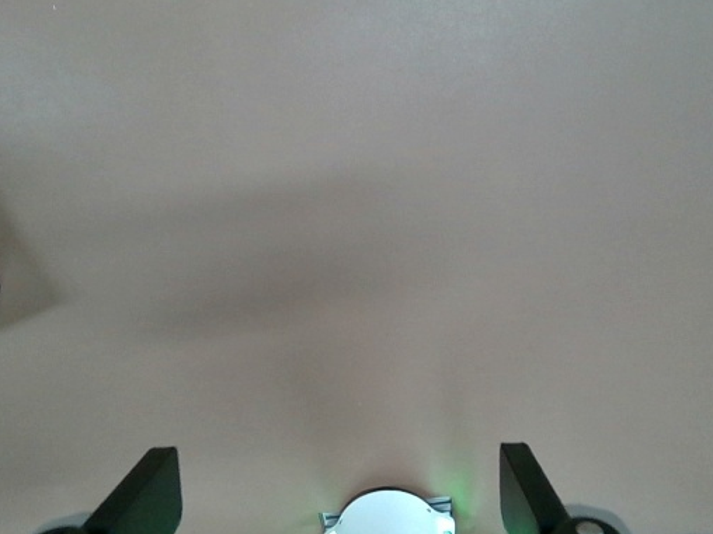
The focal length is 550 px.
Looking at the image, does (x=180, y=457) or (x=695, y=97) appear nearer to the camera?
(x=695, y=97)

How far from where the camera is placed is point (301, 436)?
0.74 metres

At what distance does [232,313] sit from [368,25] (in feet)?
1.22

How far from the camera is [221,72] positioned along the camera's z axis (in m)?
0.59

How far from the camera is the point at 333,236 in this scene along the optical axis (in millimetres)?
646

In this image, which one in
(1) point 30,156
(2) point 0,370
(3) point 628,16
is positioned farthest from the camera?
(2) point 0,370

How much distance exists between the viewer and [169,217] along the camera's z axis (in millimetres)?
647

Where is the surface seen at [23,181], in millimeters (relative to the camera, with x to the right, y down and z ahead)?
(-387, -100, 638)

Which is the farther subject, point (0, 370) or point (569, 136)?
point (0, 370)

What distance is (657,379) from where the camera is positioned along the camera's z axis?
2.259 ft

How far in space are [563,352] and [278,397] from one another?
0.37 metres

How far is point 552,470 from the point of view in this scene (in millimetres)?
739

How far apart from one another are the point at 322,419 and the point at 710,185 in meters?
0.56

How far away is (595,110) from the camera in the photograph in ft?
1.92

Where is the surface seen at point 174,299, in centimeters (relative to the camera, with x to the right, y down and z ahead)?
(-22.4, 4.0, 68.0)

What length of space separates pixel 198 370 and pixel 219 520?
243 mm

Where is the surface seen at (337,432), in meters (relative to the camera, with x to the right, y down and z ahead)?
(-0.025, 0.222, 0.733)

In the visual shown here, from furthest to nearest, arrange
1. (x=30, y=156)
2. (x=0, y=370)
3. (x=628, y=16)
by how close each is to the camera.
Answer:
1. (x=0, y=370)
2. (x=30, y=156)
3. (x=628, y=16)

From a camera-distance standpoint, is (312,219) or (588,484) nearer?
(312,219)

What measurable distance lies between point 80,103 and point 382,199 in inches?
13.90

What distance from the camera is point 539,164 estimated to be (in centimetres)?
60.8

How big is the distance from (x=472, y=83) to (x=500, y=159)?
90 millimetres

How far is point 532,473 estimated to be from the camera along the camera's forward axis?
0.13 metres
